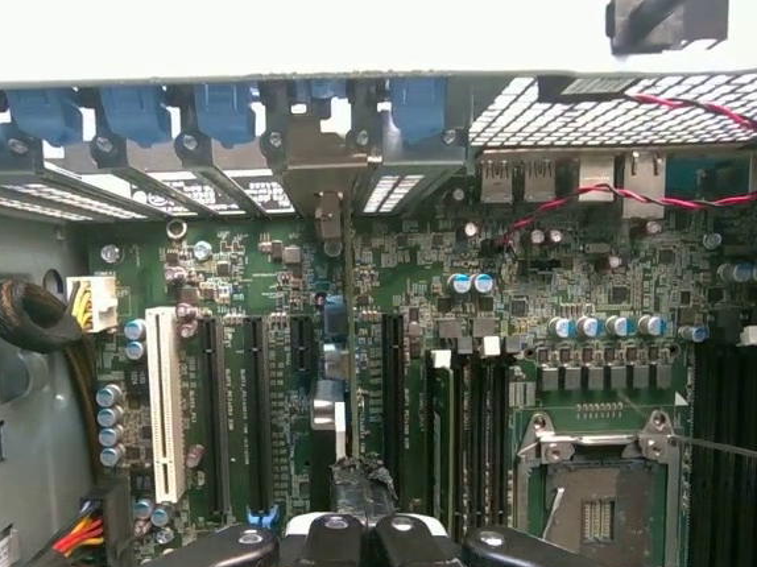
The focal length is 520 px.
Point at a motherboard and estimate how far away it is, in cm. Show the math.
Position in the image: (507, 369)
Opposite edges: (98, 358), (692, 390)
Size in pixels = sqrt((692 - 98)^2 + (390 - 358)^2) = 595 px
Actual size: about 27.3 cm
Depth = focal length * actual size / size in pixels = 520 * 27.3 / 595 = 23.9 cm
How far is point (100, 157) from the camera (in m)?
0.123
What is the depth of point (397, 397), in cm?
23.4
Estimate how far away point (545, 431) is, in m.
0.238
